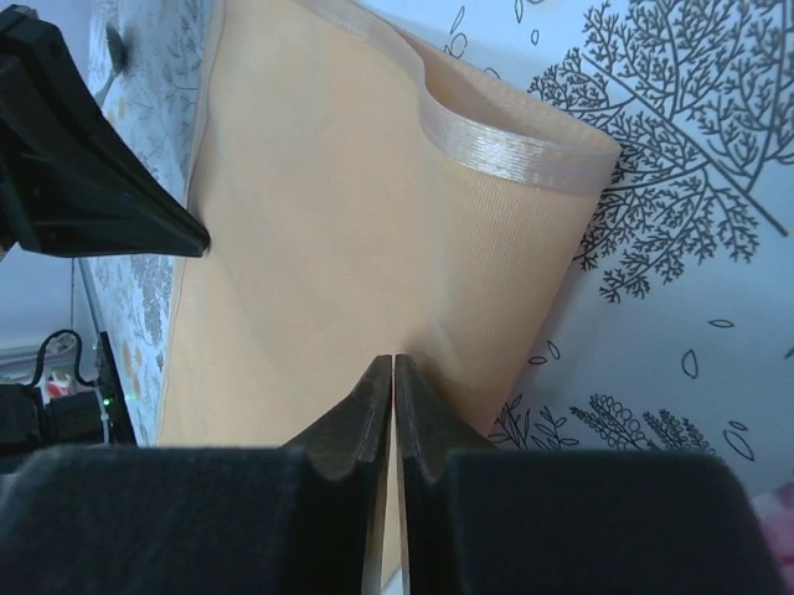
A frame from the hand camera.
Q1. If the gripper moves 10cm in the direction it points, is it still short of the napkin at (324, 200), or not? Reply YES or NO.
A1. NO

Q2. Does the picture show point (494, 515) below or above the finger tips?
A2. below

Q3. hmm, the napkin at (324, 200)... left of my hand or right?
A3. left

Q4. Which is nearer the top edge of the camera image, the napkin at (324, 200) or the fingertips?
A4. the napkin at (324, 200)

